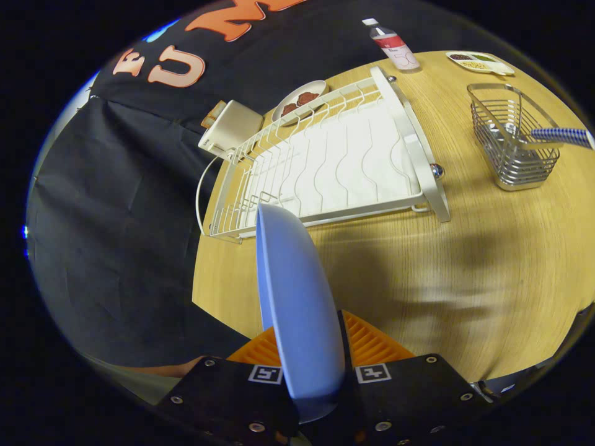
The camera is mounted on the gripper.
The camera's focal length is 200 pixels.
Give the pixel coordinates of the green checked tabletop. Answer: no green checked tabletop in view
Give the pixel coordinates of a wooden tabletop. Answer: 474,266
Where in the image can you see the round light-blue plate? Answer: 294,297
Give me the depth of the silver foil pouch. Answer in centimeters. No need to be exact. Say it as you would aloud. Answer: not found
